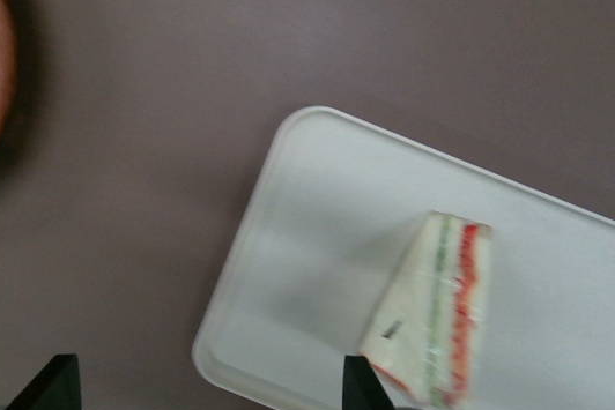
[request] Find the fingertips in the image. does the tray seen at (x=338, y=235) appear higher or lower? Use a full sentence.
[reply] The tray seen at (x=338, y=235) is higher in the image.
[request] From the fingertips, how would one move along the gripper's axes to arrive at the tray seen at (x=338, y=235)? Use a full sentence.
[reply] Getting the fingertips onto the tray seen at (x=338, y=235) requires moving 88 millimeters to the right, 3 millimeters up and 211 millimeters forward.
